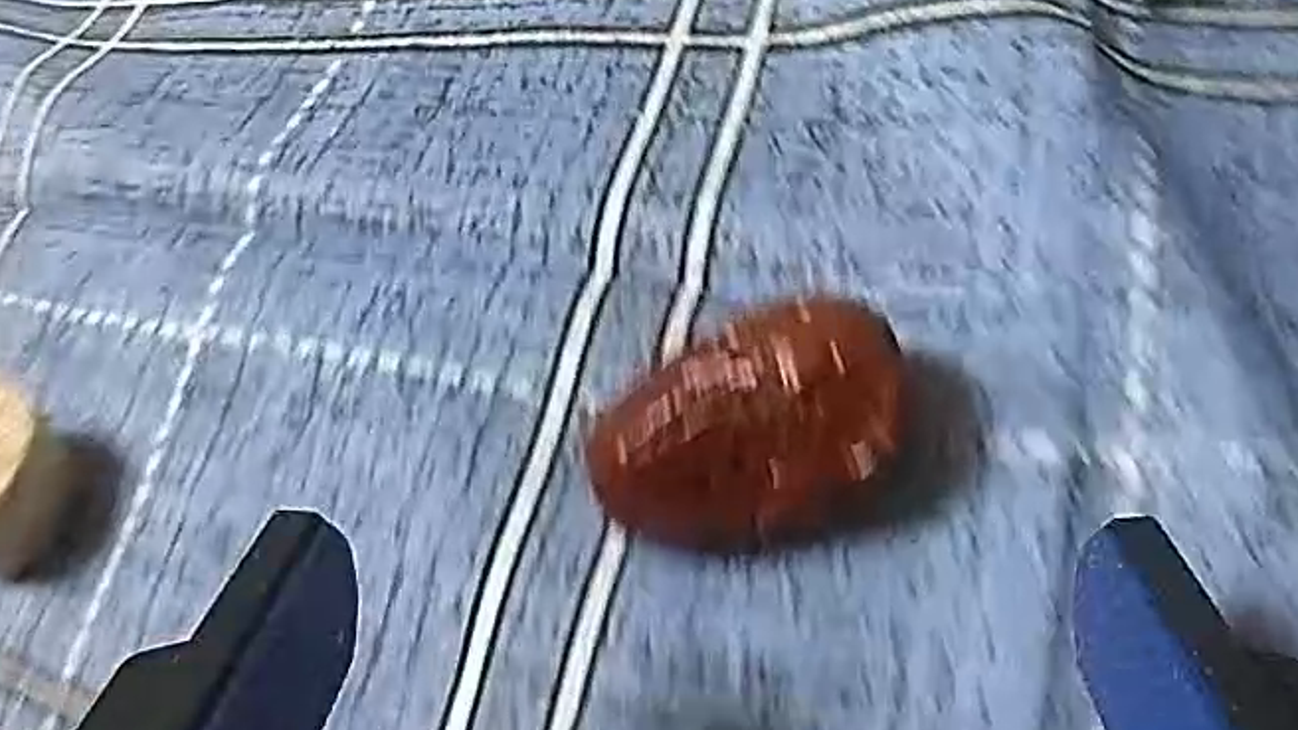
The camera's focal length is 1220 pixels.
Measured across, the wrinkled red date at [748, 440] comes to 2.7 centimetres.
The physical length of the wrinkled red date at [748, 440] comes to roughly 4.2 centimetres.
The z-distance from the camera to the wrinkled red date at [748, 440] is 14.5 centimetres.
